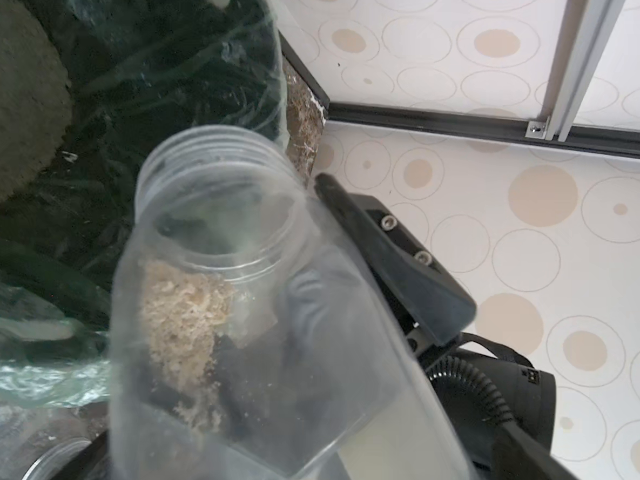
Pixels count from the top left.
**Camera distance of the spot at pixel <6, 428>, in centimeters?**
35.4

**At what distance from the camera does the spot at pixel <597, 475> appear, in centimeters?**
57.4

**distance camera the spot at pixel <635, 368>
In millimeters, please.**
577

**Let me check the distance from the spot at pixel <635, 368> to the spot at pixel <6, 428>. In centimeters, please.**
83.7

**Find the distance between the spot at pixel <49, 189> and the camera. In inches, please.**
11.6

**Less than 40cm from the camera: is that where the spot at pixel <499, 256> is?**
no

